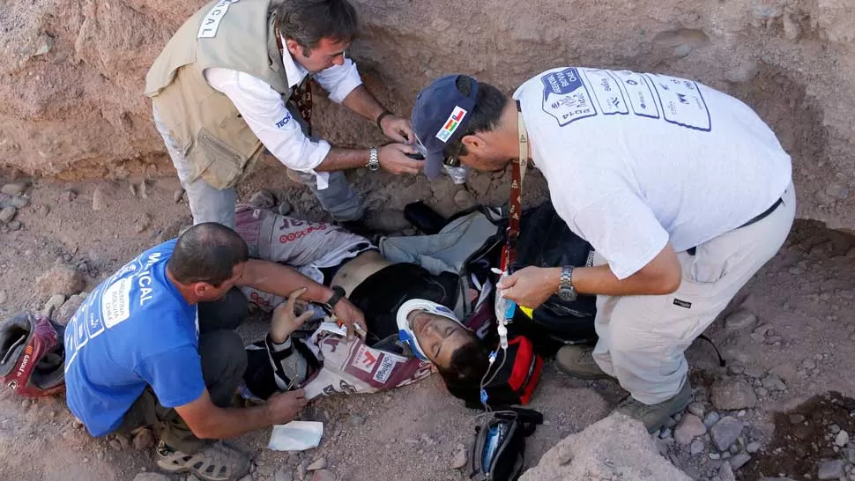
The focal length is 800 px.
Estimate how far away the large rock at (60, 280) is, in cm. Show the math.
Endpoints: (36, 279), (85, 281)
Physical span ≈ 26.3 cm
Span in the image = √((85 - 36)² + (281 - 279)²) = 49 px
Distance from the camera = focal length × physical span / span in the image = 800 × 26.3 / 49 = 429.4 cm
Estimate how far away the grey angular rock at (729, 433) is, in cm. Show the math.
Endpoints: (715, 446), (741, 421)
Physical span ≈ 14.9 cm
Span in the image = √((741 - 715)² + (446 - 421)²) = 36 px
Distance from the camera = focal length × physical span / span in the image = 800 × 14.9 / 36 = 331.1 cm
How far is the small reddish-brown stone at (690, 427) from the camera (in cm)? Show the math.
Endpoints: (674, 437), (701, 419)
Physical span ≈ 13.4 cm
Span in the image = √((701 - 674)² + (437 - 419)²) = 32 px
Distance from the camera = focal length × physical span / span in the image = 800 × 13.4 / 32 = 335.0 cm
